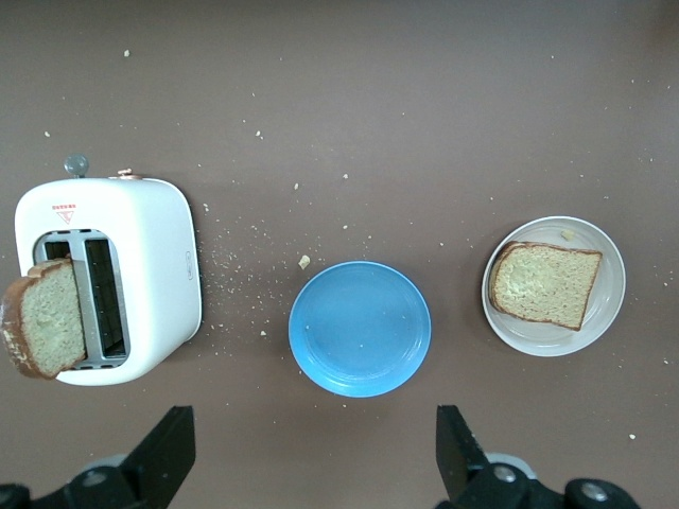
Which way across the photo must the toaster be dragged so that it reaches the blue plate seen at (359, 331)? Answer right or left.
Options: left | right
right

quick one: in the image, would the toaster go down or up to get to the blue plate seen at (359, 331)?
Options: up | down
down

